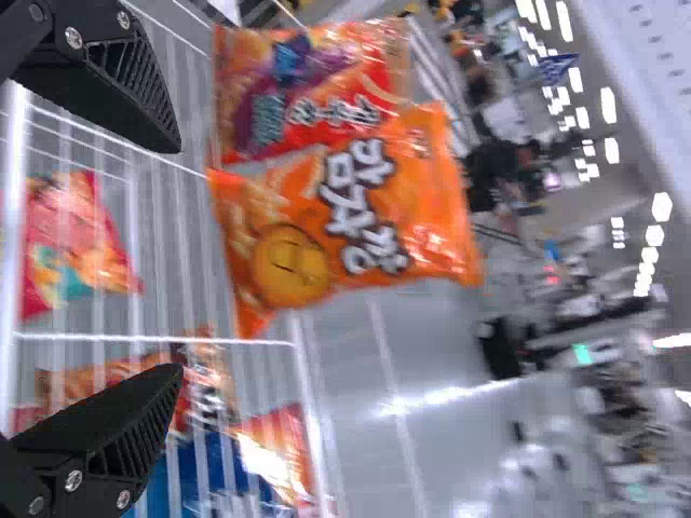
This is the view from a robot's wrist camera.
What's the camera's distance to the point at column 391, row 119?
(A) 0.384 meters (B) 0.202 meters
A
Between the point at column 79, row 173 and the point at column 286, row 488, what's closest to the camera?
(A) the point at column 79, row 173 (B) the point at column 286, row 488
B
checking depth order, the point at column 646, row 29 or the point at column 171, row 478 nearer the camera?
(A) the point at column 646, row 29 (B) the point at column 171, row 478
A
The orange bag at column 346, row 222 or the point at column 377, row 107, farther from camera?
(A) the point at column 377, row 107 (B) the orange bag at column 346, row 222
A
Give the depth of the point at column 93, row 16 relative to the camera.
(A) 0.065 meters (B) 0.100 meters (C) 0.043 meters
B
